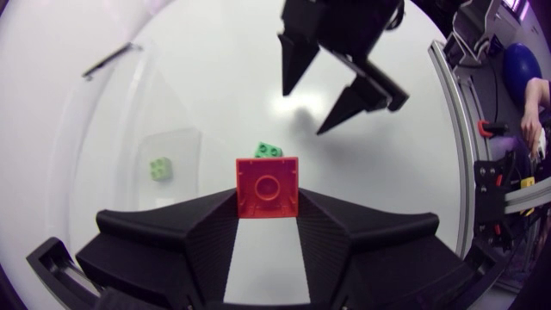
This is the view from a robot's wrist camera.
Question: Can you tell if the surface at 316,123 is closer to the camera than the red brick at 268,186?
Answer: No

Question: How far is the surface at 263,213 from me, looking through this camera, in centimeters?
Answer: 10.0 cm

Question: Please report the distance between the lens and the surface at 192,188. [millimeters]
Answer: 275 mm

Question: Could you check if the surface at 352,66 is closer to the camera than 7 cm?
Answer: No

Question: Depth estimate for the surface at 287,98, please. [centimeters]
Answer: 30.6 cm

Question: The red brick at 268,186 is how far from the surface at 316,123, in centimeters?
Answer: 20.1 cm

